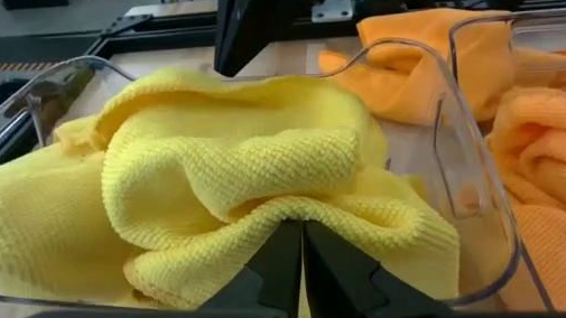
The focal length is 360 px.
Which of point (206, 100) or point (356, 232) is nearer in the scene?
point (356, 232)

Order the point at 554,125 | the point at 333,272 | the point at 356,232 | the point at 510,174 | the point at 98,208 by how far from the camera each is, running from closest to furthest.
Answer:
the point at 333,272, the point at 356,232, the point at 98,208, the point at 554,125, the point at 510,174

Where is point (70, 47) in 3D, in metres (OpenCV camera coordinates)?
(-1.668, -0.872, 2.783)

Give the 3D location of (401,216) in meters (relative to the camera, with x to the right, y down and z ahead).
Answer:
(0.035, 0.017, 0.107)

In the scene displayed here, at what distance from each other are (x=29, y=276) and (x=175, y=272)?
5.2 centimetres

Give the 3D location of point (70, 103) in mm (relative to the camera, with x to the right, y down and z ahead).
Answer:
(-243, -63, 405)

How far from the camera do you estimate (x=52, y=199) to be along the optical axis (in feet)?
0.403

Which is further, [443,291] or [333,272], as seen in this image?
[443,291]

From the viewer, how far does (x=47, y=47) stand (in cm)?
284.6

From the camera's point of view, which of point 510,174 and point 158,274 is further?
point 510,174

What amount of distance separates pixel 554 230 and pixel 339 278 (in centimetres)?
15.1

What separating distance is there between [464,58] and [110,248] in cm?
28.4

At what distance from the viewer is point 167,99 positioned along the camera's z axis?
13.7 centimetres

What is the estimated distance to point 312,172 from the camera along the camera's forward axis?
0.101 m

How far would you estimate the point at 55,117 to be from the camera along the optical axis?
38.4cm

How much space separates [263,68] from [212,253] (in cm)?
34.6

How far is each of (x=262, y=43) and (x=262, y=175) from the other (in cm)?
16.0

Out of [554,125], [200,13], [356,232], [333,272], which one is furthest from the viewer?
[200,13]

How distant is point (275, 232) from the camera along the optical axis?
95 mm

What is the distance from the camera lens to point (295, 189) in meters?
0.105

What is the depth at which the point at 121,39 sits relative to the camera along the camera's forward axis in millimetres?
496

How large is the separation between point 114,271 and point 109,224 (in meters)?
0.019

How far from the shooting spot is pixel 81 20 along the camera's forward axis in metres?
3.173
